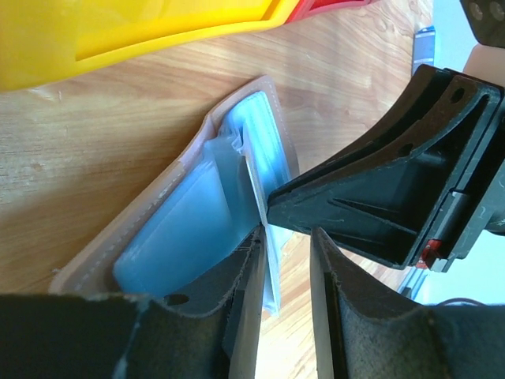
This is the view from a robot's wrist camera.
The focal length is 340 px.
[request] How far into the scene is the yellow bin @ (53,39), counting from the camera? Answer in a sentence.
[reply] I'd say 7.0 cm.
[request] For the next grasp on the yellow bin, shift left or shift right? Tell me briefly.
[reply] The yellow bin? left.
